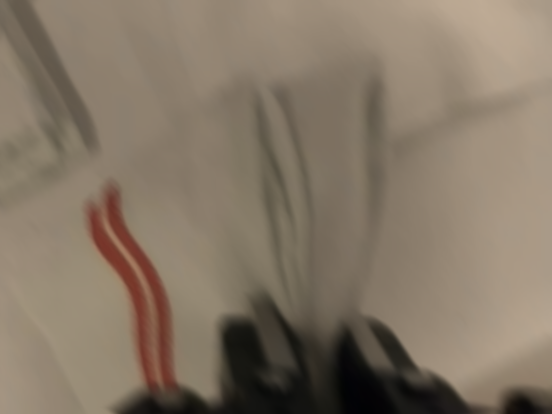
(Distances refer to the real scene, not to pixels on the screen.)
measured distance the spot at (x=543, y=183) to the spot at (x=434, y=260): 7 cm.
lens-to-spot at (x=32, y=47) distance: 30 cm.
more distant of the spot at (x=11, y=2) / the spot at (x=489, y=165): The spot at (x=489, y=165).
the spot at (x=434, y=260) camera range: 38 cm.
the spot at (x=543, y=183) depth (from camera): 39 cm.
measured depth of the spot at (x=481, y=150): 38 cm.
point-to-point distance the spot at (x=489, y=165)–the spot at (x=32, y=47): 22 cm.
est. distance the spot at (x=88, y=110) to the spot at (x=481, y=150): 19 cm.
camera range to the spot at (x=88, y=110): 32 cm.
